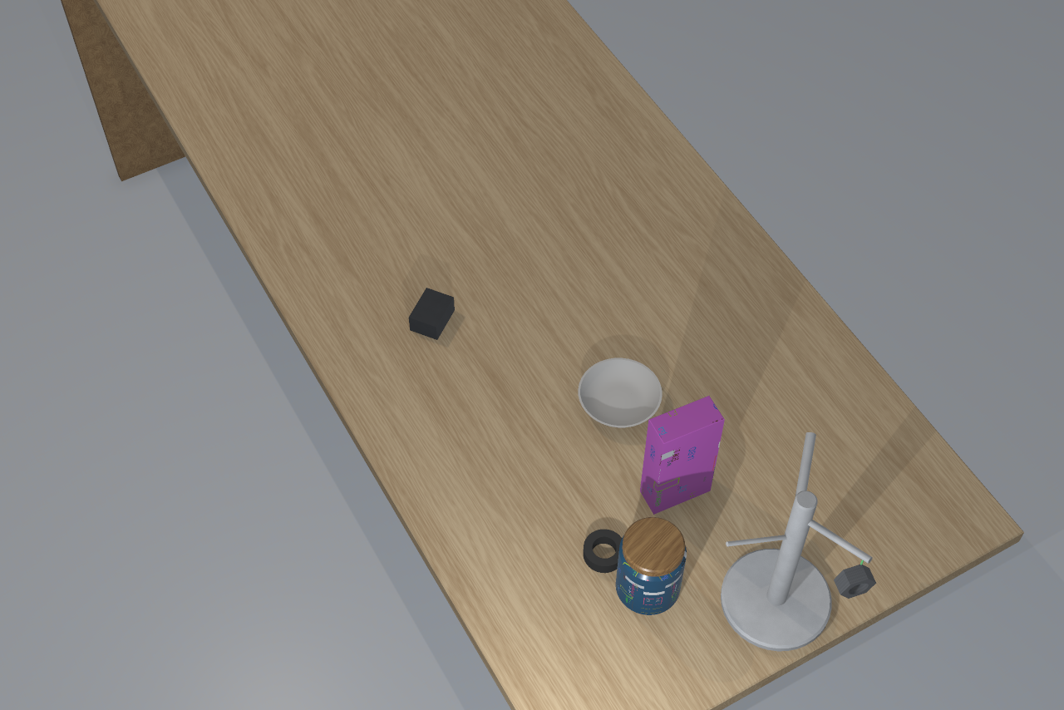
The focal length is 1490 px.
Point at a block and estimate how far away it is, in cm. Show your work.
Position in the image: (431, 313)
Opposite edges: (419, 334), (443, 293)
Apparent span = √((443 − 419)² + (334 − 293)²) = 48 px
Physical span ≈ 6.9 cm
Depth = focal length × physical span ÷ apparent span = 1490 × 6.9 ÷ 48 = 214.2 cm
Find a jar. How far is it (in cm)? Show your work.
Position in the image: (651, 565)
Opposite edges: (617, 562), (683, 569)
Apparent span = √((683 − 617)² + (569 − 562)²) = 66 px
Physical span ≈ 8.2 cm
Depth = focal length × physical span ÷ apparent span = 1490 × 8.2 ÷ 66 = 185.1 cm
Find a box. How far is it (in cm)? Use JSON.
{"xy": [681, 454], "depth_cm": 190.5}
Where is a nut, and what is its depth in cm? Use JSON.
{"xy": [854, 581], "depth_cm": 171.0}
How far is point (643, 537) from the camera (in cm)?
185.3
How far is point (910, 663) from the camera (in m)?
2.747
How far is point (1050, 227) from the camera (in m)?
3.357
